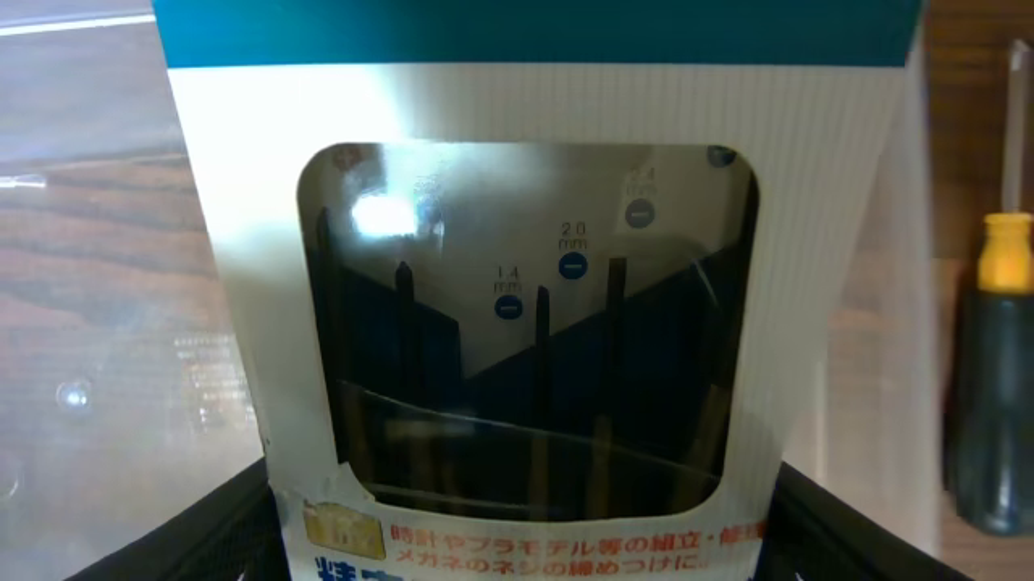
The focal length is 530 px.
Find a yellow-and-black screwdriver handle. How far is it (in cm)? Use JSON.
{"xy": [987, 388], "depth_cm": 15.8}
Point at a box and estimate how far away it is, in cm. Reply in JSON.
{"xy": [533, 192], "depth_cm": 6.5}
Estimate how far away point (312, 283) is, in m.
0.065
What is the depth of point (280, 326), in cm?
6.6
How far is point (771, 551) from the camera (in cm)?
6.9
